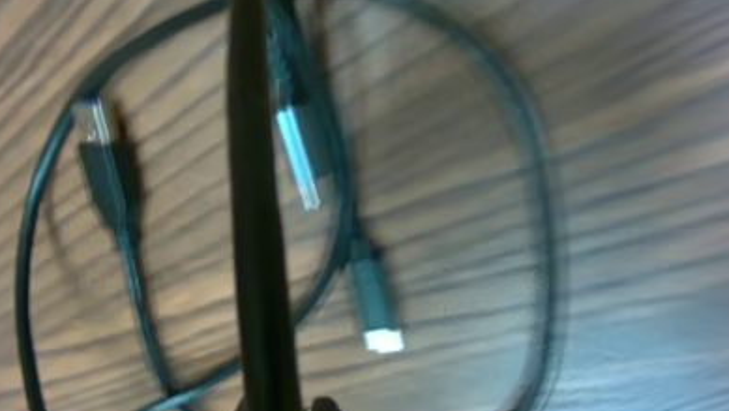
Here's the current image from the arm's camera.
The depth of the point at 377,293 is 17.5 centimetres.
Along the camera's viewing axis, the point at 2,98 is 18.6 centimetres out.
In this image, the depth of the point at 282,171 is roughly 17.4 centimetres.
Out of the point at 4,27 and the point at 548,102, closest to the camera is the point at 548,102.
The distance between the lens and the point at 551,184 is 15.9 centimetres.
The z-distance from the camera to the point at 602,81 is 14.8 centimetres.
